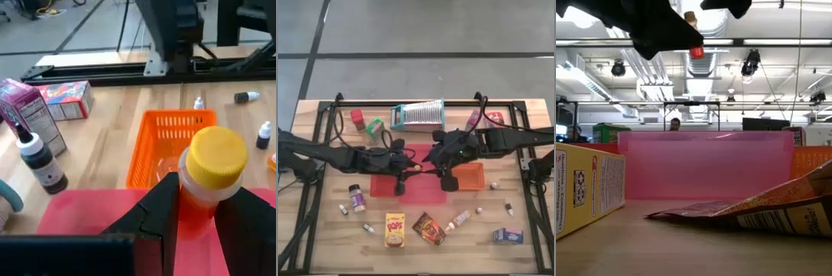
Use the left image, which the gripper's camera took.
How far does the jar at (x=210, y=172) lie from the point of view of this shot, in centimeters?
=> 6.2
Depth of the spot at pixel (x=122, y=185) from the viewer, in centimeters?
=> 37.2
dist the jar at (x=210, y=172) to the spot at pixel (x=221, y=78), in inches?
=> 20.3
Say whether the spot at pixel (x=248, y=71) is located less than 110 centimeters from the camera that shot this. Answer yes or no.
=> Yes
